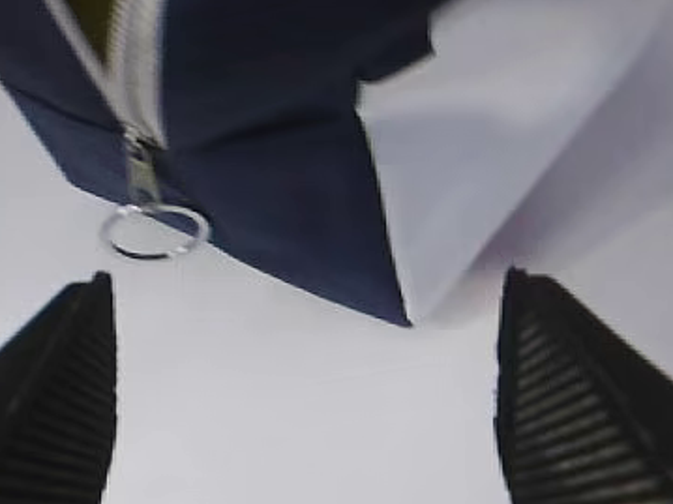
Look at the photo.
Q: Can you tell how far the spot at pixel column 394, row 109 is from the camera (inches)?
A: 8.9
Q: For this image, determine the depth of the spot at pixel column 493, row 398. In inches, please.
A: 11.6
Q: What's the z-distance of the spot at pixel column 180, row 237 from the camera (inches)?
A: 13.0
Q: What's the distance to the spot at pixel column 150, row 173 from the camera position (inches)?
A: 9.4
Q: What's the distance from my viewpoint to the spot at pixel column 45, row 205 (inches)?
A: 13.5
